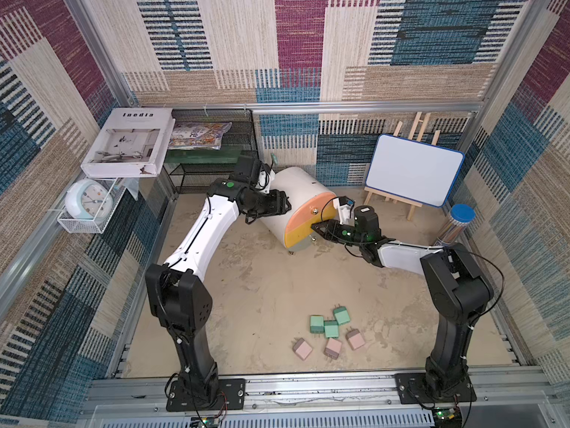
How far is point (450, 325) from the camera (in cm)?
56.2
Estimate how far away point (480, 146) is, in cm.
101.5
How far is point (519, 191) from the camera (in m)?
0.840
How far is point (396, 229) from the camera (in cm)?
111.7
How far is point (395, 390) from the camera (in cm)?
76.7
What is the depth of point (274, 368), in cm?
79.1
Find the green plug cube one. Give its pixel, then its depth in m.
(340, 314), 0.872 m
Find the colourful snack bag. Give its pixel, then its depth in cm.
(183, 135), 85.7 cm
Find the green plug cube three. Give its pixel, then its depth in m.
(331, 327), 0.846 m
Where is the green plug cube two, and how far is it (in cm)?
(316, 325), 84.4 cm
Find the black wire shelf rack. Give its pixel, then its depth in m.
(188, 171), 1.169 m
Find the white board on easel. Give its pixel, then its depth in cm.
(420, 172), 99.4 cm
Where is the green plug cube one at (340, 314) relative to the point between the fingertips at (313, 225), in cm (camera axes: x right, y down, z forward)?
7.9, 27.0, -6.5
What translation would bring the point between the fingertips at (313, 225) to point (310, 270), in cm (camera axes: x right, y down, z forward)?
-0.7, 15.7, 5.3
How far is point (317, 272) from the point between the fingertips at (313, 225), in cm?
17.2
